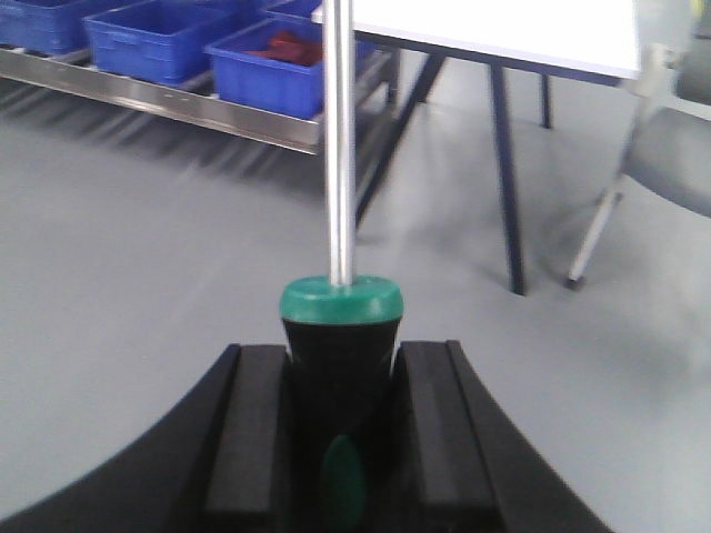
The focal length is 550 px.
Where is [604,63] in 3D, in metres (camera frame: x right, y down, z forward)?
(0.539, -0.366, 1.145)

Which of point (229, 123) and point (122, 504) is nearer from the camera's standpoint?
point (122, 504)

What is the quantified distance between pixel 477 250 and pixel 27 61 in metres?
1.611

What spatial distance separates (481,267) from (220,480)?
167.8 cm

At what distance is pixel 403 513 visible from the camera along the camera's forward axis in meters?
0.083

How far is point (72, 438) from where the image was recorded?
123.3 cm

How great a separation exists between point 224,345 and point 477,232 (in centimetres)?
89.2

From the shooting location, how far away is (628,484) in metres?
1.211

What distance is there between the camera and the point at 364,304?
4.04 inches

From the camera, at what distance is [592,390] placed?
1385 mm

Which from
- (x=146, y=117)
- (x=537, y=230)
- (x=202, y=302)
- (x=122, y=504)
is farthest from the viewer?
(x=146, y=117)

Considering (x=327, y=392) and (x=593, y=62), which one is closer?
(x=327, y=392)

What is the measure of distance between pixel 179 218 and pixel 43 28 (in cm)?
75.5

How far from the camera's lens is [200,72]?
1.842 meters

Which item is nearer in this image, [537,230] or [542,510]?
[542,510]

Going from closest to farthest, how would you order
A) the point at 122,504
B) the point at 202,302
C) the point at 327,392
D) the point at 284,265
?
the point at 122,504 → the point at 327,392 → the point at 202,302 → the point at 284,265

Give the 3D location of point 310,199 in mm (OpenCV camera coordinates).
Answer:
(-115, -146, 1912)

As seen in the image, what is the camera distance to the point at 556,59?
1160mm

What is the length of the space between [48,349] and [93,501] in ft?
5.037

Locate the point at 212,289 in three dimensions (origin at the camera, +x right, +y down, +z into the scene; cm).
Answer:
(-37.6, 13.9, 158.4)

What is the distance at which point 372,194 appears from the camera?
1.597m

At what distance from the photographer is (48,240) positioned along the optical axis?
1.695 metres

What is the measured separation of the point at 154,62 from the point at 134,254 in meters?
0.602
